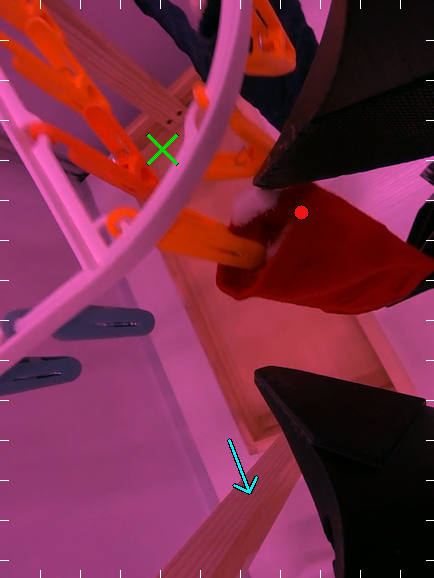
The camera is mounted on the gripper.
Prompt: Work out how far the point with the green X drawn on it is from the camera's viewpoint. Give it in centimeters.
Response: 63.5

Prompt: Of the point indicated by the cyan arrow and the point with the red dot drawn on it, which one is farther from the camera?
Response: point indicated by the cyan arrow

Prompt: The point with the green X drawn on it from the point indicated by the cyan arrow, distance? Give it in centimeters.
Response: 56.1

